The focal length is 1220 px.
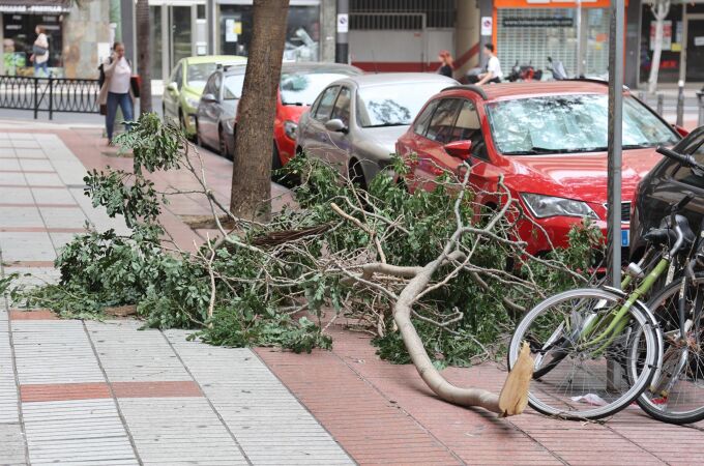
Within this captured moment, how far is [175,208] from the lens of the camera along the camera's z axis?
45.0 feet

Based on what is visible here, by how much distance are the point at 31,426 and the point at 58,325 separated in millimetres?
2149

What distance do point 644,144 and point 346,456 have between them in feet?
20.0

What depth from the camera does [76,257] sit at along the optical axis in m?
8.33

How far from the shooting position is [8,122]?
2589 centimetres

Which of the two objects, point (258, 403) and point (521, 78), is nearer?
point (258, 403)

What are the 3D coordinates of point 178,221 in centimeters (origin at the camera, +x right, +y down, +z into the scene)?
(-179, -12, 1262)

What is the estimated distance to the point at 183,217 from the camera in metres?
12.9

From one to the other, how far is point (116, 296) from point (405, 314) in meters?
2.29

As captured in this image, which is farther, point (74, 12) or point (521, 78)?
point (74, 12)

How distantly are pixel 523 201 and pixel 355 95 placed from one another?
5.65m

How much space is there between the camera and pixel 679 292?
5.98m

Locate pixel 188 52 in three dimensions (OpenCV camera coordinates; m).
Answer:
(-5.51, -6.11, 41.31)

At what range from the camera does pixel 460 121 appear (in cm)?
1105

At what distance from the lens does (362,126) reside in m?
13.9

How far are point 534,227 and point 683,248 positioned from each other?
101 inches

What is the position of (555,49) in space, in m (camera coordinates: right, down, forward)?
(7.07, -6.38, 42.44)

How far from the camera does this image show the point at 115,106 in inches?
827

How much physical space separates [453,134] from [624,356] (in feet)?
17.4

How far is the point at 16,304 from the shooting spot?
8.22 m

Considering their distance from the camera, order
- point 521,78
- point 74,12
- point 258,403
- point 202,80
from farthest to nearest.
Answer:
point 74,12 → point 521,78 → point 202,80 → point 258,403

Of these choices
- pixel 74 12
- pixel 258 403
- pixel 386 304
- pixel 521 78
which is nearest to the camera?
pixel 258 403
